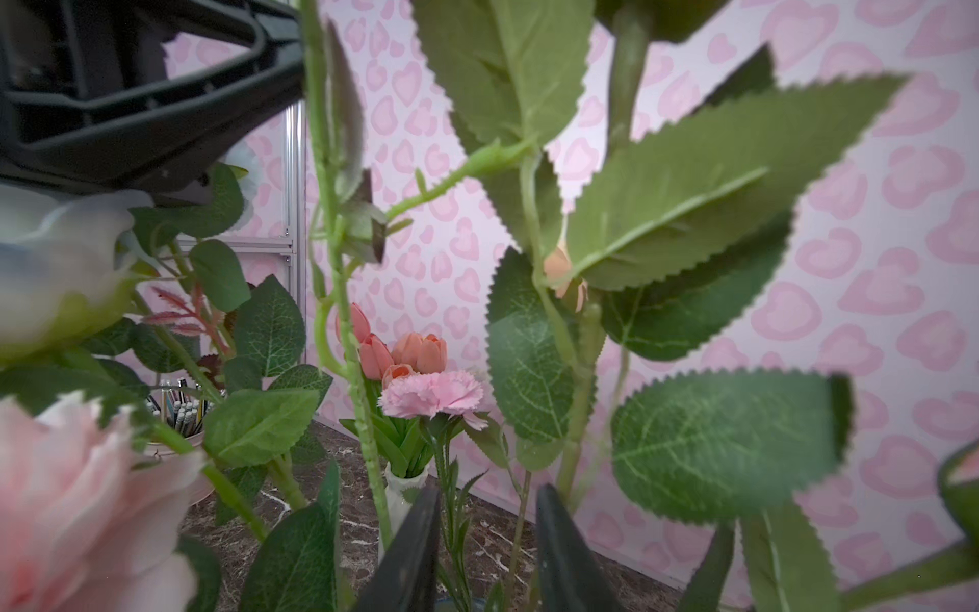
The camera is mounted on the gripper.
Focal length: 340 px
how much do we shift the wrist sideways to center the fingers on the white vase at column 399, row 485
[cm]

10.2cm to the left

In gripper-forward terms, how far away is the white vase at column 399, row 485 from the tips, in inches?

8.0in

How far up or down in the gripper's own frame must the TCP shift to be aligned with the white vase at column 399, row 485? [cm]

25.9cm down

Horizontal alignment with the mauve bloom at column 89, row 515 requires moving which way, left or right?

Left

